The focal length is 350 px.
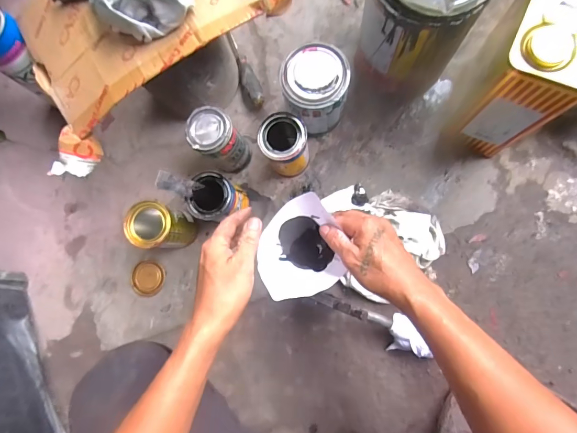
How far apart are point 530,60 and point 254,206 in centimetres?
45.3

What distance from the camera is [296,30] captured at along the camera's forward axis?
2.190 ft

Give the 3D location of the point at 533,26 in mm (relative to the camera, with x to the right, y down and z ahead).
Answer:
(269, -208, 379)

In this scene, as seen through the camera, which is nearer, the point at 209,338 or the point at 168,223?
the point at 209,338

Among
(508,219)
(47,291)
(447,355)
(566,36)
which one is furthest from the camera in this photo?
(47,291)

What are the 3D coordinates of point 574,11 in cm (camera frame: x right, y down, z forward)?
(31.1, -22.3, 37.6)

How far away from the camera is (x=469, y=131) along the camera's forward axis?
53.9 cm

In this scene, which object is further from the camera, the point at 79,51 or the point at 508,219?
the point at 508,219

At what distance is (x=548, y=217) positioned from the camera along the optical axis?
1.921ft

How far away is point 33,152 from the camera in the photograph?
0.696m

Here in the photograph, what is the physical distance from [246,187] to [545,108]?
462mm

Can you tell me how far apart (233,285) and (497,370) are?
25.6 cm

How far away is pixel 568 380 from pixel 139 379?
0.663 meters

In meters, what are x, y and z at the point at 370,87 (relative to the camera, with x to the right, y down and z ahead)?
(0.149, -0.234, 0.631)

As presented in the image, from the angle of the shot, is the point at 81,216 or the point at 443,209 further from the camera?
the point at 81,216

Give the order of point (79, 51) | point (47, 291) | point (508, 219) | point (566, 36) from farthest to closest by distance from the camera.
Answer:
point (47, 291) → point (508, 219) → point (79, 51) → point (566, 36)

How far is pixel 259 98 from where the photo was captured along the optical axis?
63.5 centimetres

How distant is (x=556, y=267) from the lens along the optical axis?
1.898 feet

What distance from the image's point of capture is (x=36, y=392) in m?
0.565

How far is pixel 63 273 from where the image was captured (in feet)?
2.202

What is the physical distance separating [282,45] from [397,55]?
24.7 cm

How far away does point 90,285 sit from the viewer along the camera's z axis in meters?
0.657

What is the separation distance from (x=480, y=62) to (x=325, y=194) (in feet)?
1.084
